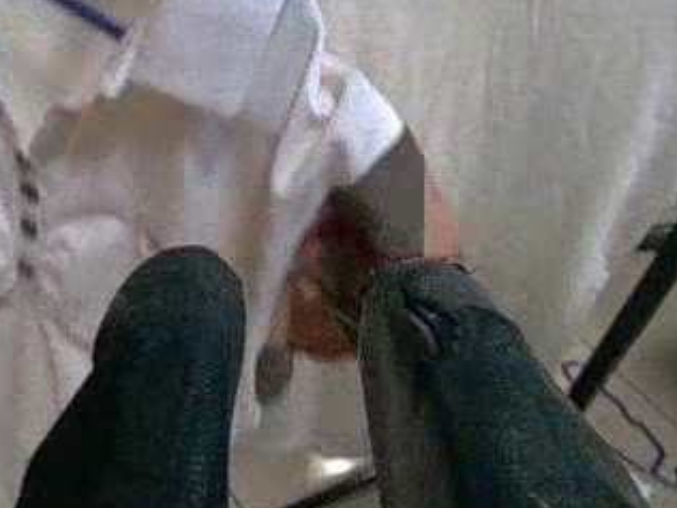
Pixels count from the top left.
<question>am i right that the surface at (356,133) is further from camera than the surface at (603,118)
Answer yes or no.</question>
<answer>no</answer>
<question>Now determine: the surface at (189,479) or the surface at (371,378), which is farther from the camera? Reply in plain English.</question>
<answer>From the camera's viewpoint, the farther of the surface at (189,479) and the surface at (371,378) is the surface at (371,378).</answer>
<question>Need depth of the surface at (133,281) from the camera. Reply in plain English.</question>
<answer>In camera coordinates, the surface at (133,281) has a depth of 9.4 cm.</answer>
